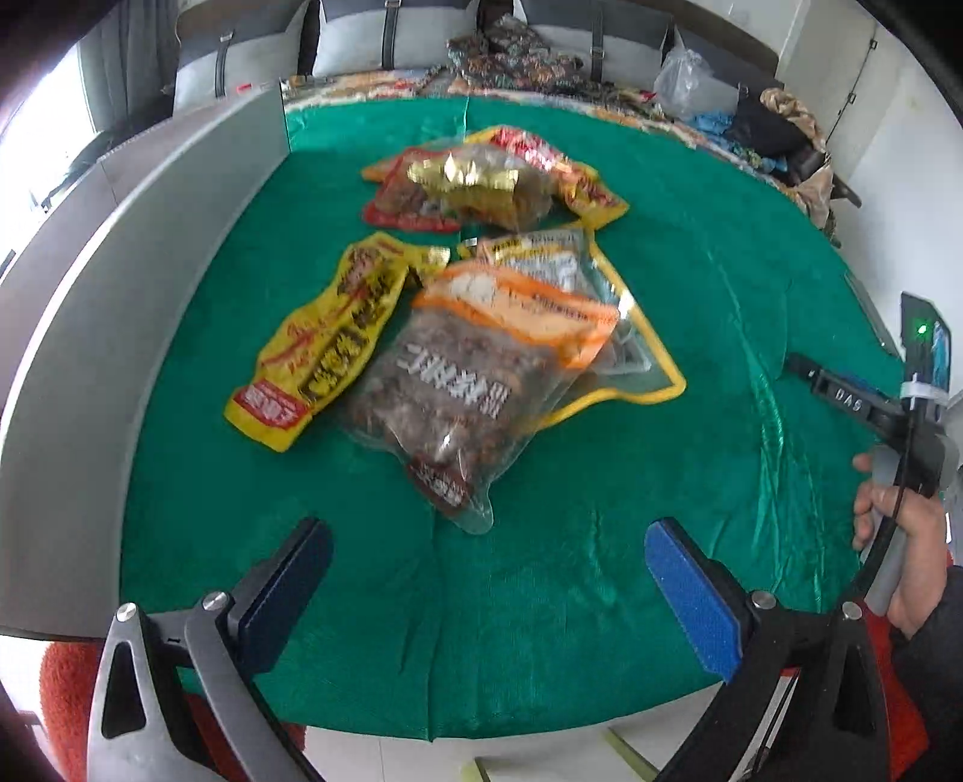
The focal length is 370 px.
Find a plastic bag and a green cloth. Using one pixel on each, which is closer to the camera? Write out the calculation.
Plastic bag: pixel (489, 349), depth: about 16.6 cm
Green cloth: pixel (540, 622), depth: about 14.5 cm
Comparison: 14.5 < 16.6
Closer to the camera: green cloth
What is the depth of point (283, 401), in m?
0.16
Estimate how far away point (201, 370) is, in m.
0.18
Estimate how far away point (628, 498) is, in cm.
17.6
